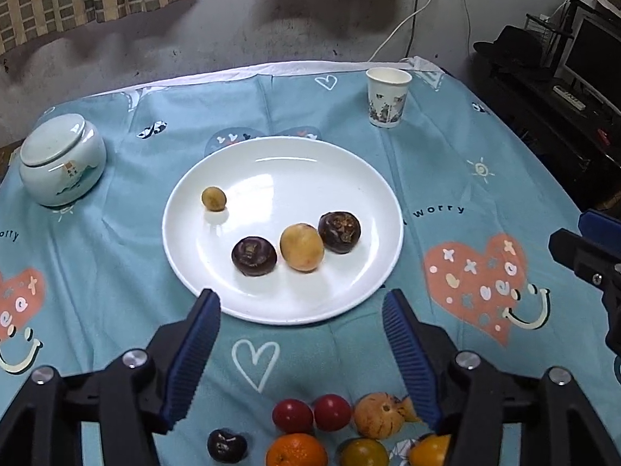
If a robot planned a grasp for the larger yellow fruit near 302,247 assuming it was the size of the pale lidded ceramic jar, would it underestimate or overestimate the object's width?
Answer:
overestimate
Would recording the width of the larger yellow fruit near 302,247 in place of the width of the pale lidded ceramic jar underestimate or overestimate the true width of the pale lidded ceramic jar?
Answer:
underestimate
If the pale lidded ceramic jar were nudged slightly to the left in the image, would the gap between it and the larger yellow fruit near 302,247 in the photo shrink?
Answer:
no
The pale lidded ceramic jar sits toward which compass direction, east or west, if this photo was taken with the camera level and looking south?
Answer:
east
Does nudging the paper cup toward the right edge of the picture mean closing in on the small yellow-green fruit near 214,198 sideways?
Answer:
no
